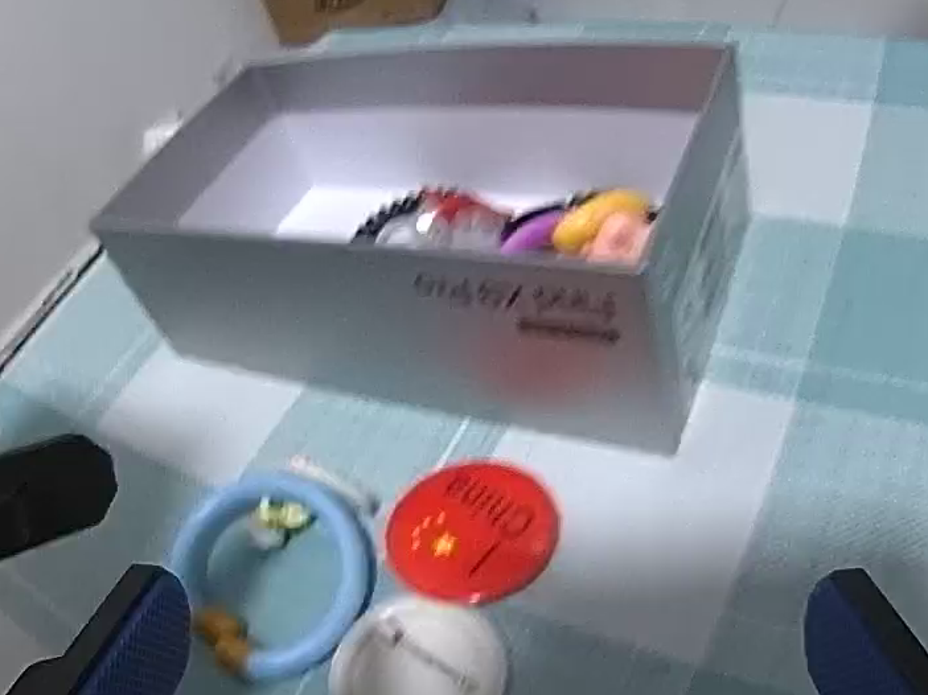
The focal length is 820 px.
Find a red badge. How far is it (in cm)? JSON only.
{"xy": [476, 529], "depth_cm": 19.0}
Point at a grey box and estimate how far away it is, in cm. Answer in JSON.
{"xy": [608, 123], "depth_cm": 24.4}
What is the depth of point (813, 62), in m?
0.303
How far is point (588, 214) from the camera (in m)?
0.218
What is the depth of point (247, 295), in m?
0.221
